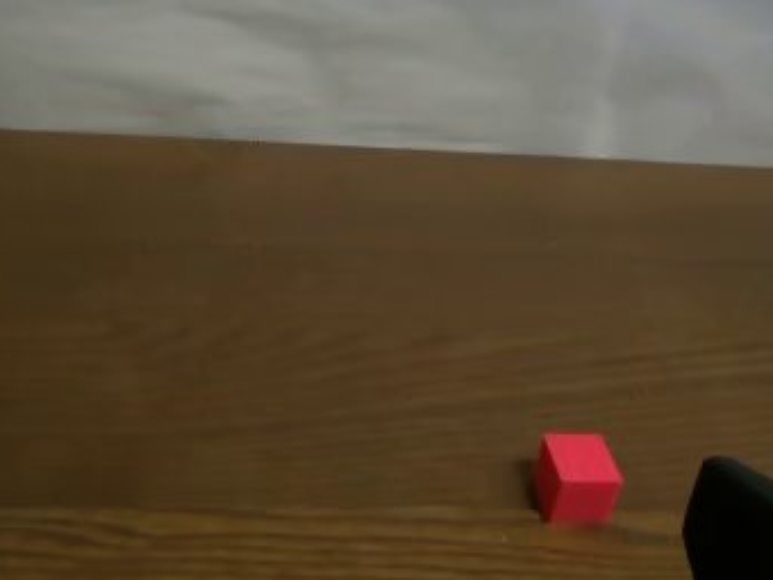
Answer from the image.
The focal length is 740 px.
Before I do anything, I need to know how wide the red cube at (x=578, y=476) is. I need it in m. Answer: 0.035
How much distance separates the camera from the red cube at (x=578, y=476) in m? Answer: 0.303
